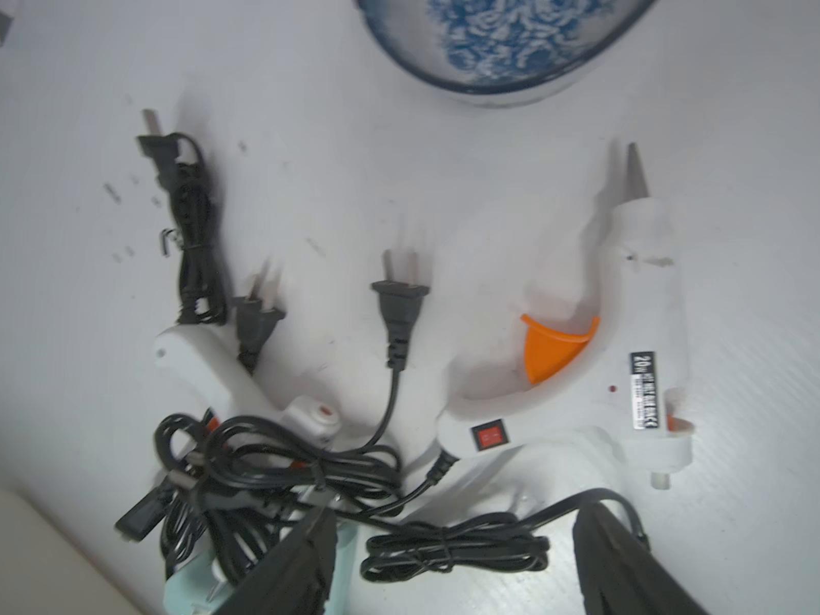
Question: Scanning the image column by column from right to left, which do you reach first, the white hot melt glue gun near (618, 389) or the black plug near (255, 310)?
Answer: the white hot melt glue gun

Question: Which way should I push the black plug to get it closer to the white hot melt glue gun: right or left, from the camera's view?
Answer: right

